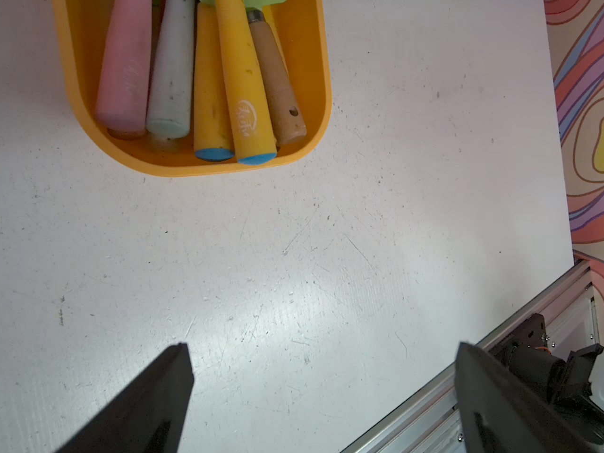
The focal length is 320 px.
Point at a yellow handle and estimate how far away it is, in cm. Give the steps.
Location: (248, 107)
Opposite edges: (224, 75), (259, 69)
Size in pixels = √((259 - 224)² + (75 - 69)²) = 36 px
Real size ≈ 2.3 cm
Depth = focal length · real size / size in pixels = 320 · 2.3 / 36 = 20.4 cm
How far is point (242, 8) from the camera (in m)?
0.21
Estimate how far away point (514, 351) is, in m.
0.45
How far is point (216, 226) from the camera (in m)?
0.26
